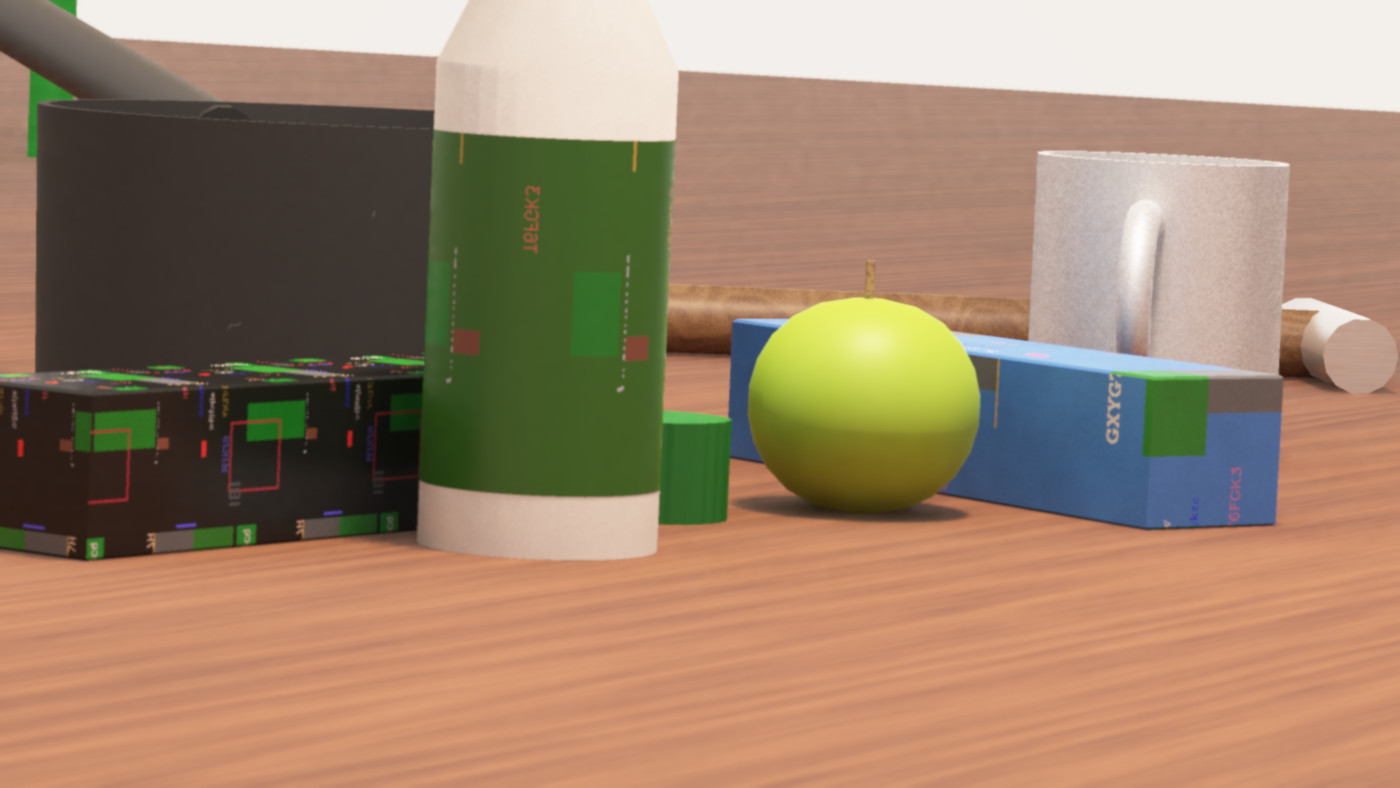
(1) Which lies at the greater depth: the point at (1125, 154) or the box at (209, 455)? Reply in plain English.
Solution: The point at (1125, 154), by depth.
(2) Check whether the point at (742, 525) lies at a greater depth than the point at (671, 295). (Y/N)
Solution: N.
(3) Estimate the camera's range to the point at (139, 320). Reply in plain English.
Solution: Somewhere near 1.42 m.
